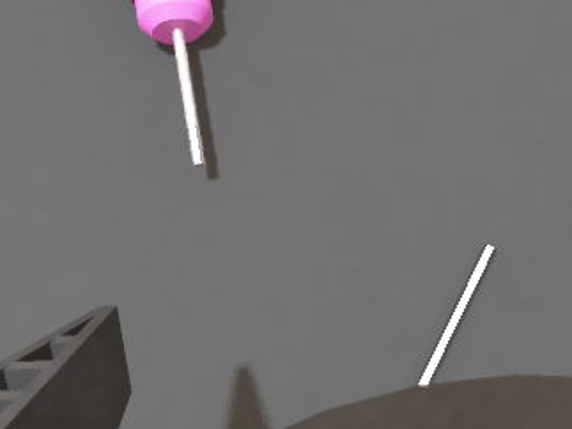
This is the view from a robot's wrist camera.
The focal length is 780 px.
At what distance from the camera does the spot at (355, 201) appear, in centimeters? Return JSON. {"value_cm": 20}
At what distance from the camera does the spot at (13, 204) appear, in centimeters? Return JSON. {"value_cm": 21}
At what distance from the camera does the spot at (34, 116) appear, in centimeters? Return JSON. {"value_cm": 22}
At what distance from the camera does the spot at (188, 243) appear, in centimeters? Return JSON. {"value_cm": 20}
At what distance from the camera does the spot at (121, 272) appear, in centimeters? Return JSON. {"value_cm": 20}
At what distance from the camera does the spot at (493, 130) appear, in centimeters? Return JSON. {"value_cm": 20}
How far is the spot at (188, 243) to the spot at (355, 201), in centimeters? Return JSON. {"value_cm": 4}
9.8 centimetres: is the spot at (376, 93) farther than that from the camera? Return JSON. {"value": true}
